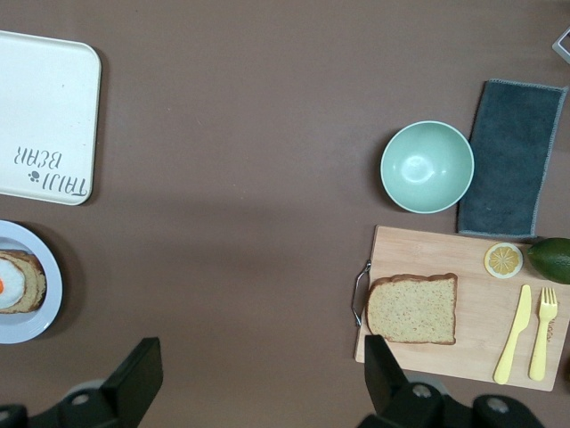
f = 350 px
Input: How far does point (283, 300) lie from the point of view of this shot in cm?
Output: Along the camera's viewing axis, point (283, 300) is 58.9 cm out.
Input: I want to know how far point (316, 46) is from point (464, 40). Answer in cm.
Output: The Euclidean distance from point (316, 46) to point (464, 40) measures 22.5 cm.
Input: Depth reading at point (118, 136) in cm?
Output: The depth at point (118, 136) is 57.4 cm.
Input: Estimate how far from the lens point (452, 307) is. Answer in cm.
Output: The depth of point (452, 307) is 54.5 cm.
Input: What's the distance to point (437, 53) from the camera position in cm?
Output: The depth of point (437, 53) is 52.6 cm.
Input: How far does the camera sit from point (464, 40) in cm?
Output: The distance between the lens and point (464, 40) is 52.1 cm.
